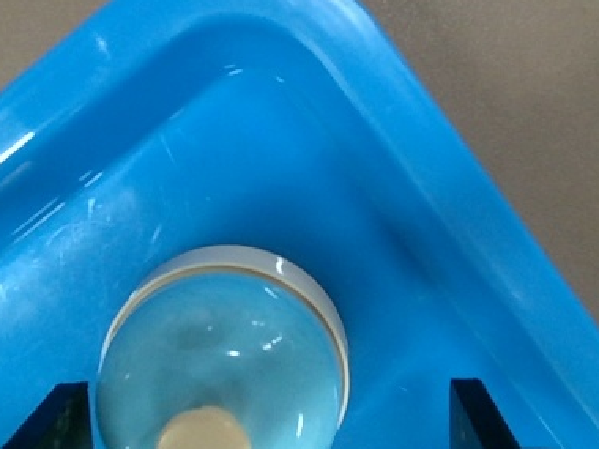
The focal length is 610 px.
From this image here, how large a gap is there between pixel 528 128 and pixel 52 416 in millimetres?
132

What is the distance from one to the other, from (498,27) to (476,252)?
6.0 centimetres

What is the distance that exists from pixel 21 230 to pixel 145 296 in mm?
42

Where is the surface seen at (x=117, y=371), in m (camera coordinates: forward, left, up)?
(0.138, 0.040, -0.032)

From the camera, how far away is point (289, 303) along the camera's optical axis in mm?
145

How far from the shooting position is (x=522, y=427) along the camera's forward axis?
17.4 centimetres

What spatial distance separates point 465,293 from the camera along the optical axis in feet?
0.494

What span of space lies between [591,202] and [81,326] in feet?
0.463

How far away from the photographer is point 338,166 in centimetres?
15.6

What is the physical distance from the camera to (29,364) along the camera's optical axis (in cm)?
17.3

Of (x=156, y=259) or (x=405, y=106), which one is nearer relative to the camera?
(x=405, y=106)

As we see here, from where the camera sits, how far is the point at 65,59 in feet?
0.399

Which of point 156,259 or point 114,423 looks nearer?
point 114,423

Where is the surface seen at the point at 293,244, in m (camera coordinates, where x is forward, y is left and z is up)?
(0.162, 0.001, -0.005)

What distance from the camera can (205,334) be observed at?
13.5 cm

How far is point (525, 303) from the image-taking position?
0.437ft

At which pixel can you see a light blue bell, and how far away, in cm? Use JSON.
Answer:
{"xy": [224, 382], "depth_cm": 13.3}
